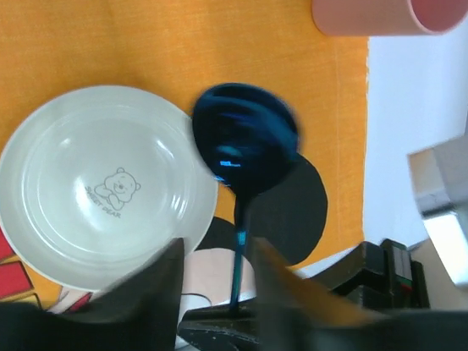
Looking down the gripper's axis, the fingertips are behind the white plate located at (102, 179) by 137 mm.
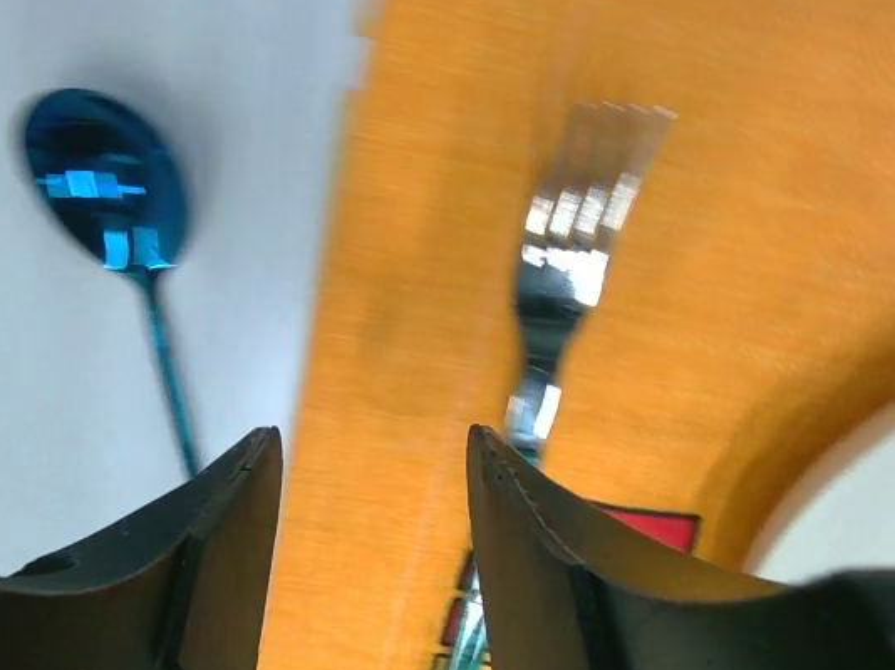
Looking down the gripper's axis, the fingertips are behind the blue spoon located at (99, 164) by 49 mm.
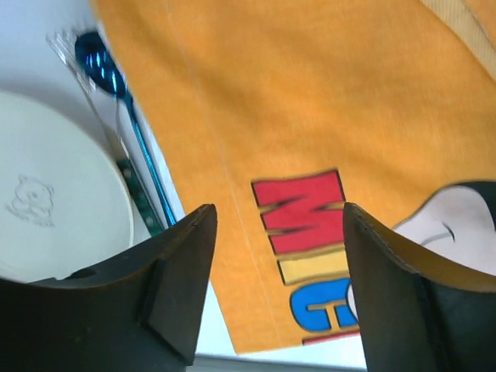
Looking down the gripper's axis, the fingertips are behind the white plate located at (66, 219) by 72 mm.
